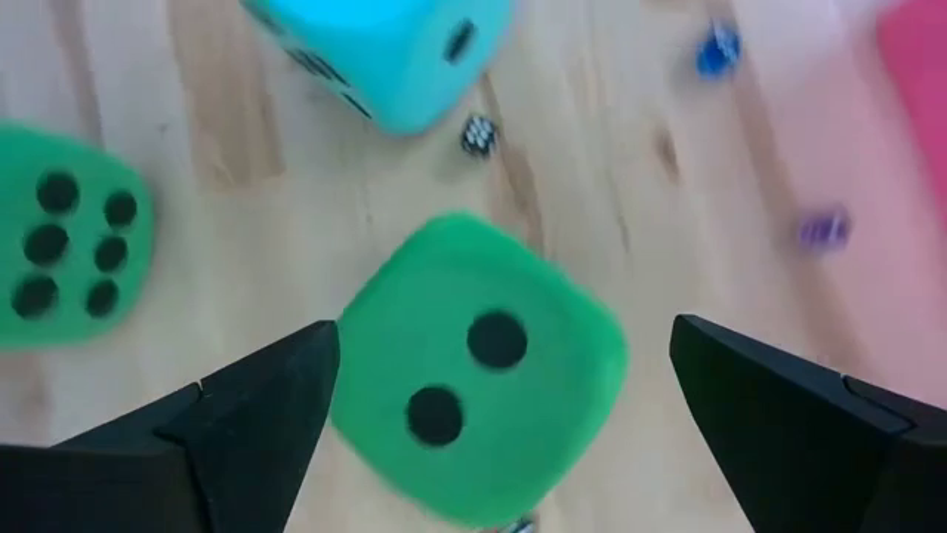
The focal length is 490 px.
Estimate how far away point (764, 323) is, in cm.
20.5
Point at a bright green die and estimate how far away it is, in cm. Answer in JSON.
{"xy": [484, 357], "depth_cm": 13.5}
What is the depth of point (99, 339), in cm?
22.4
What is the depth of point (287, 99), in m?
0.229
